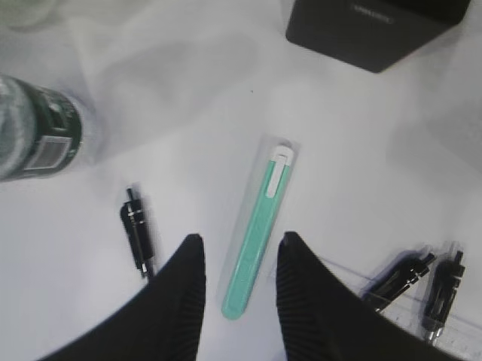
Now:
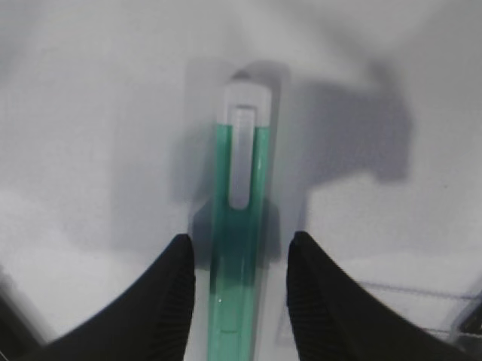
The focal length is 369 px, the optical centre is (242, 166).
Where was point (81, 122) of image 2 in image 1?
[211, 148]
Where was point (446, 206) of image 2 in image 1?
[361, 225]
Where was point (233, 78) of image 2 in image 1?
[279, 144]
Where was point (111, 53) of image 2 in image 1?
[232, 124]
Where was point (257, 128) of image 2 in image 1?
[285, 165]
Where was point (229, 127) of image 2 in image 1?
[274, 162]
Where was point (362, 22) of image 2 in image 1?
[334, 136]
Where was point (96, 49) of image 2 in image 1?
[227, 121]
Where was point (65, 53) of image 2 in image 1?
[214, 120]
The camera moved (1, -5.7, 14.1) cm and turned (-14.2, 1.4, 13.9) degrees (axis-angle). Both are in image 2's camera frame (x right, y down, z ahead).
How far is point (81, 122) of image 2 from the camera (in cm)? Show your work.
In image 1: (211, 148)
Lens distortion: small
Corrected for the turn = (211, 148) rotated by (14.2, -1.4, -13.9) degrees = (185, 64)
Parallax in x = 185 - 81 = 104 px
Pixels from centre = 185 - 242 = -57 px
Depth = (focal length · move right - pixels from centre · move ahead) / parallax = (369 · 1 - (-57) · 14.1) / 104 = (369 - (-803.7)) / 104 = 1172.7 / 104 = 11.3 cm
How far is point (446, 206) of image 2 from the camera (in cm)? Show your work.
In image 1: (361, 225)
Lens distortion: small
Corrected for the turn = (361, 225) rotated by (14.2, -1.4, -13.9) degrees = (351, 105)
Parallax in y = 105 - 206 = -101 px
Pixels from centre = 105 - 166 = -61 px
Depth = (focal length · move down - pixels from centre · move ahead) / parallax = (369 · (-5.7) - (-61) · 14.1) / (-101) = (-2103.3 - (-860.1)) / (-101) = -1243.2 / (-101) = 12.3 cm
